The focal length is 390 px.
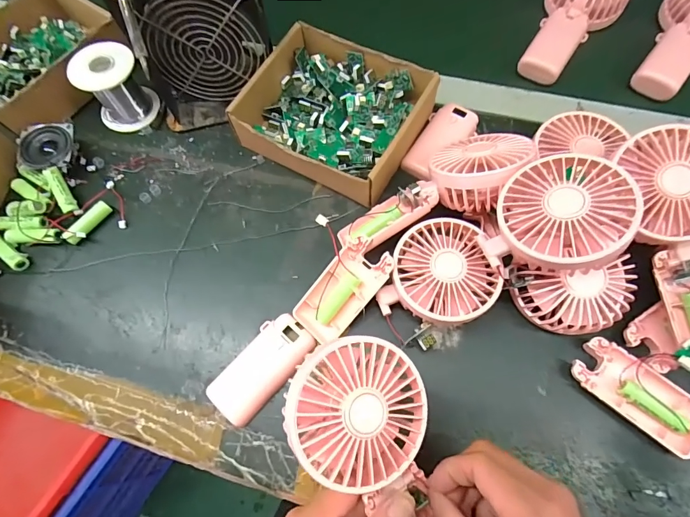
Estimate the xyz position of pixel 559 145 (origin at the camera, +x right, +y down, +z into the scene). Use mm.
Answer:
(196, -103, 358)

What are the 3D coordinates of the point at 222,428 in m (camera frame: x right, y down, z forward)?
(-0.100, 0.139, 0.320)

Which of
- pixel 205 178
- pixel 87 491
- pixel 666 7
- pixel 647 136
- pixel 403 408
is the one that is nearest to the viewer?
pixel 403 408

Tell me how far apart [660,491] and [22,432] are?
2.948 feet

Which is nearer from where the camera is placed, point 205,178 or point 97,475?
point 205,178

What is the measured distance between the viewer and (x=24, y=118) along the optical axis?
15.93 inches

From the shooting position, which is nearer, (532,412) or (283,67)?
(532,412)

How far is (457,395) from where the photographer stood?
328mm

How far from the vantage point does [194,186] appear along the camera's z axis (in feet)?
1.327

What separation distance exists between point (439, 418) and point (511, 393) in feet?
0.209

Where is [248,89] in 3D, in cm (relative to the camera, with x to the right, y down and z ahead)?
(-9.4, -16.5, 38.2)

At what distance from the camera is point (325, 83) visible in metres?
0.418

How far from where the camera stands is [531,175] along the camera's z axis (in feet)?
0.976

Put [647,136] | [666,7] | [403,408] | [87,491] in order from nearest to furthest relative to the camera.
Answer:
[403,408] < [647,136] < [666,7] < [87,491]

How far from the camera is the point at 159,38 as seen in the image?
370 millimetres

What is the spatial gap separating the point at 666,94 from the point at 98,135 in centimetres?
61.1

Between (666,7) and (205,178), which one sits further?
(666,7)

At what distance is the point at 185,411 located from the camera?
0.327 metres

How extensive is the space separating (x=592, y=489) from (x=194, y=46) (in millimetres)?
510

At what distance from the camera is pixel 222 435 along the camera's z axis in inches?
12.52

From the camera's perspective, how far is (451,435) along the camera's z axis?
0.316m

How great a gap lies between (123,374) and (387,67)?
0.386 m

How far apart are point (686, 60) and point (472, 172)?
30.8 centimetres
